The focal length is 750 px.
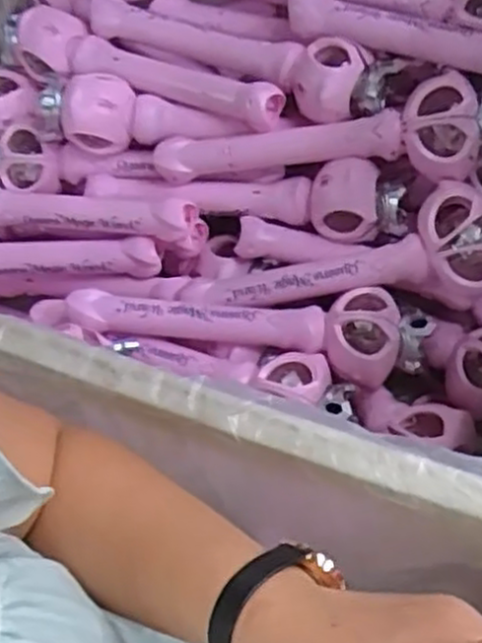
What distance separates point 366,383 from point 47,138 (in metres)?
0.444

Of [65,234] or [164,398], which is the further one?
[65,234]

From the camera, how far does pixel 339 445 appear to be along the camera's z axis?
0.401 m

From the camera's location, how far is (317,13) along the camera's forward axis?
764 millimetres

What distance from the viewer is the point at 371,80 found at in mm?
754

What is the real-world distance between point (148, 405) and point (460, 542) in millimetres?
188

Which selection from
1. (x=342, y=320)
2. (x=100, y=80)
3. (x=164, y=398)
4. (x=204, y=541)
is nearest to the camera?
(x=204, y=541)

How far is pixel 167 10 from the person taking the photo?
0.835m

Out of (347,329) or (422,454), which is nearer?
(422,454)

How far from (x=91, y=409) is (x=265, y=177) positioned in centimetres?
41.4

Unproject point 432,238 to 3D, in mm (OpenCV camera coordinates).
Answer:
(187, -81, 728)

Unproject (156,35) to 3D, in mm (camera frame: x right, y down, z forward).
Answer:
(-93, -315, 828)

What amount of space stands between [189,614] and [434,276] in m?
0.507

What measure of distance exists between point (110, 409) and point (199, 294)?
1.123 feet

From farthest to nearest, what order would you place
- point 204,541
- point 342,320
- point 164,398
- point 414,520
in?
1. point 342,320
2. point 164,398
3. point 414,520
4. point 204,541

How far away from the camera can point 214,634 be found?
0.954 ft

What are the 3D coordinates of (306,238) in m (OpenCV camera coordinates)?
(0.069, -0.088, 0.794)

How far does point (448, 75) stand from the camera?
2.376ft

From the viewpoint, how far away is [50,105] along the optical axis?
0.811 m

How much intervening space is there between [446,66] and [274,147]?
19.0 cm

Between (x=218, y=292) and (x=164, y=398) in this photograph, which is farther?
(x=218, y=292)

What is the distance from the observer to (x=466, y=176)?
2.427ft

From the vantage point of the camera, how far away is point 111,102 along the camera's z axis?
79.1 centimetres
